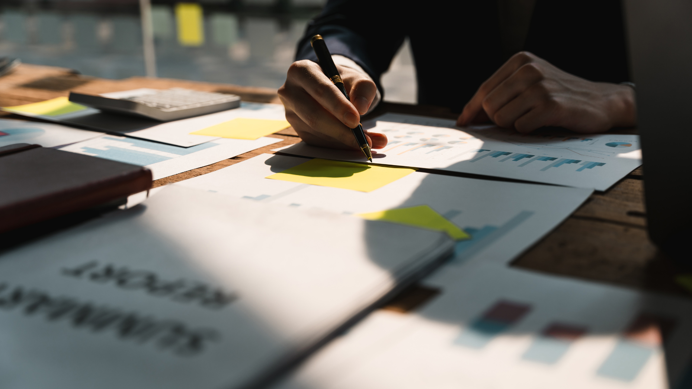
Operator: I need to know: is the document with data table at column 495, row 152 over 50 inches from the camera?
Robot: No
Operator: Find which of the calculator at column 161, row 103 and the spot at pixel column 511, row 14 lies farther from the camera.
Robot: The spot at pixel column 511, row 14
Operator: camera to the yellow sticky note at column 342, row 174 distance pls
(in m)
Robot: 0.494 metres
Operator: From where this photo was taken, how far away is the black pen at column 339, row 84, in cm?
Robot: 56.9 centimetres
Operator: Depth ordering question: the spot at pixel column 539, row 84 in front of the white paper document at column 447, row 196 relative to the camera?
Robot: No
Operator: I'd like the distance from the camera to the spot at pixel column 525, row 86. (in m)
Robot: 0.601 metres
